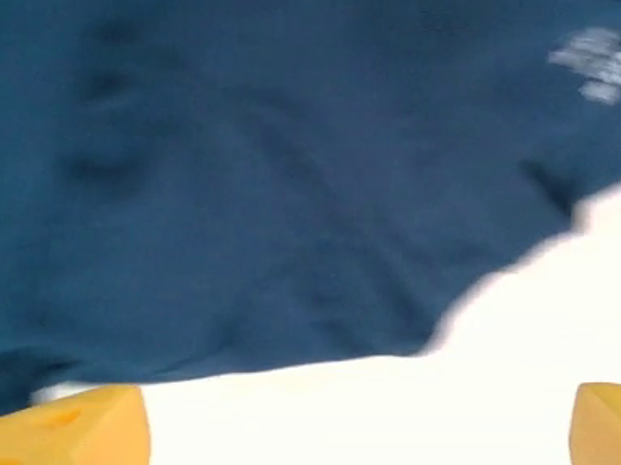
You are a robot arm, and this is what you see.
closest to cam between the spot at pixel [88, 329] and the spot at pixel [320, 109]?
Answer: spot at pixel [88, 329]
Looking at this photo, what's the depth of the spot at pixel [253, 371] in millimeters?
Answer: 225
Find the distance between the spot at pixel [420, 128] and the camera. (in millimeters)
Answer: 232
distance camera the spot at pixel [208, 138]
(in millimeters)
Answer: 206
